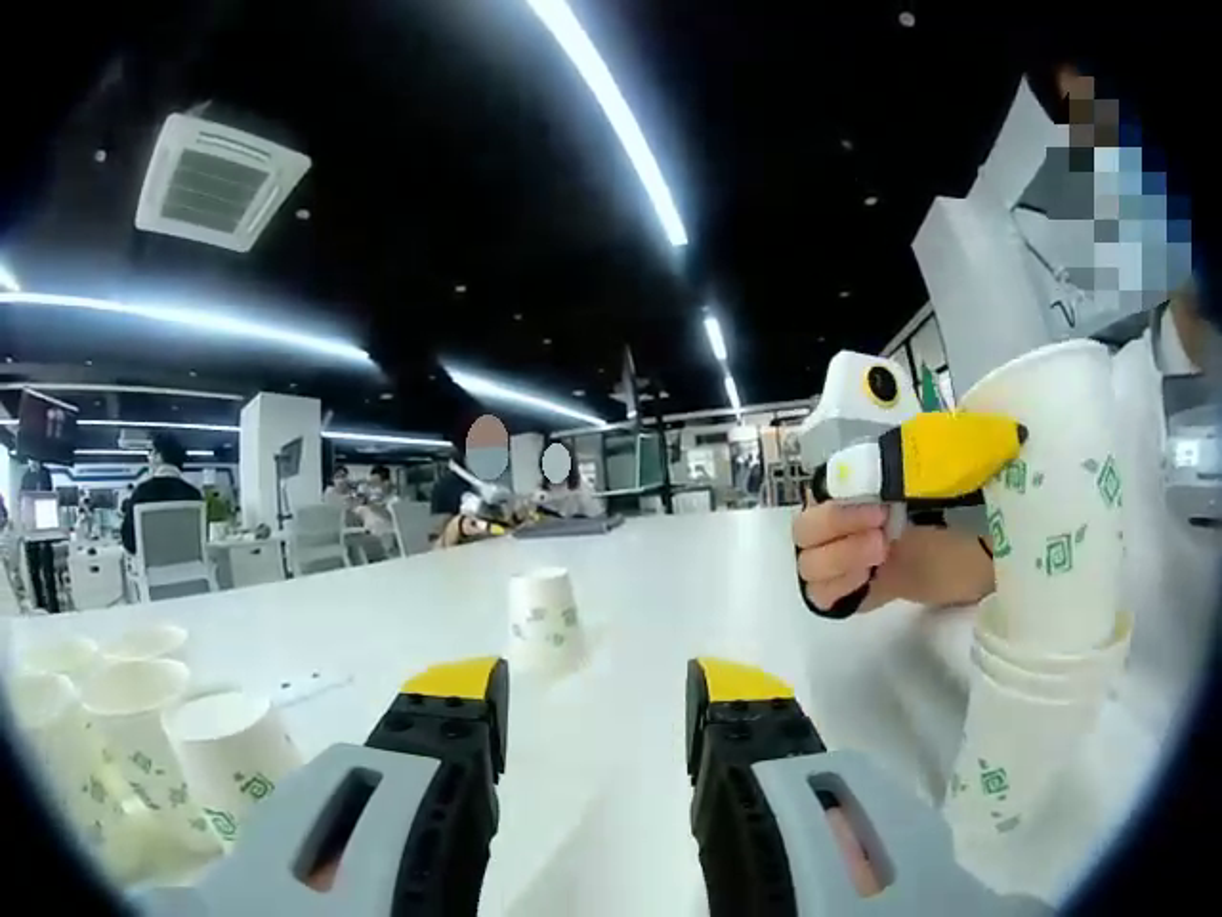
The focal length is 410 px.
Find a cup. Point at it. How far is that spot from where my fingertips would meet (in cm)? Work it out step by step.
Where the fingertips would meet: pixel (598, 634), depth ≈ 12.4 cm
Cup: pixel (545, 625), depth ≈ 32.2 cm
Ahead = object depth - fingertip depth = 32.2 - 12.4 = 19.8 cm
Right of the fingertips ≈ -4.9 cm
Down from the fingertips ≈ 7.3 cm
Total distance = sqrt(ahead^2 + right^2 + down^2) = sqrt(19.8^2 + (-4.9)^2 + 7.3^2) = 21.7 cm
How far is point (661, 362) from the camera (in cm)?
476.0
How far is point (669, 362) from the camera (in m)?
4.782
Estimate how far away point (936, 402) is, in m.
2.030
